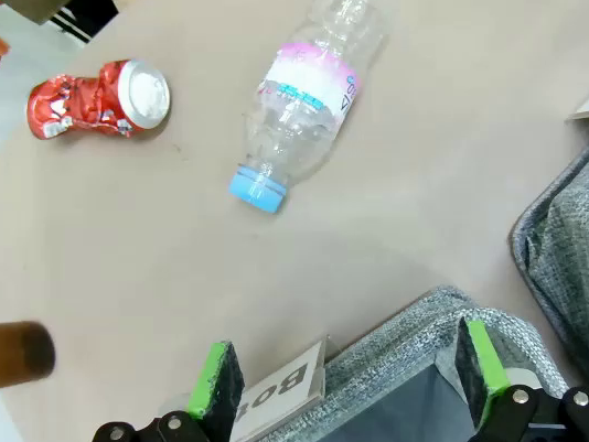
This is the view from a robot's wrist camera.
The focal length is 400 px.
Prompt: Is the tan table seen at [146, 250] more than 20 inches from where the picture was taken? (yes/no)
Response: no

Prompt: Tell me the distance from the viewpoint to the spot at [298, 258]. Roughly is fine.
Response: about 10 inches

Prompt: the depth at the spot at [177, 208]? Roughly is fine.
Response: about 10 inches

